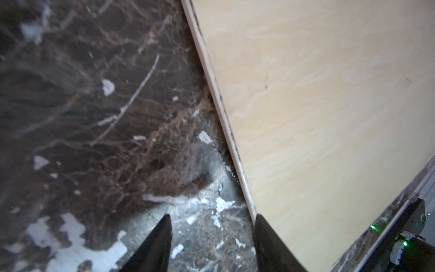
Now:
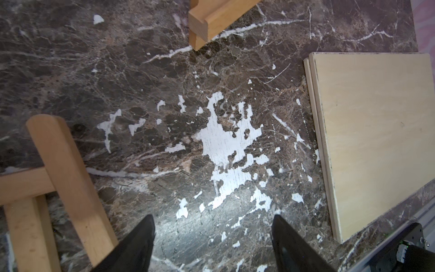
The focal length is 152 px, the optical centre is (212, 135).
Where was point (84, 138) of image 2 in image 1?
out of view
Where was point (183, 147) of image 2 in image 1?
out of view
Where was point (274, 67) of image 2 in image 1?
[109, 88]
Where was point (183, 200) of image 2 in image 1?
out of view
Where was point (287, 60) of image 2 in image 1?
[148, 49]
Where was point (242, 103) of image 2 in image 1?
[41, 220]
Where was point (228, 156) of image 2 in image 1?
out of view
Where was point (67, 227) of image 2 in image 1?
out of view
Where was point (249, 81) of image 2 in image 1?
[39, 162]
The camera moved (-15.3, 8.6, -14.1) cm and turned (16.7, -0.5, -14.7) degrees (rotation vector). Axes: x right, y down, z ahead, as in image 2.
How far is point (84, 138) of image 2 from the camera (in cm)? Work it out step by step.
Same point in image 1: out of view, so can't triangulate
Estimated depth ≈ 15.1 cm
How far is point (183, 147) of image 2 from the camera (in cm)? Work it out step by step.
Same point in image 1: out of view, so can't triangulate
Estimated depth ≈ 18.4 cm
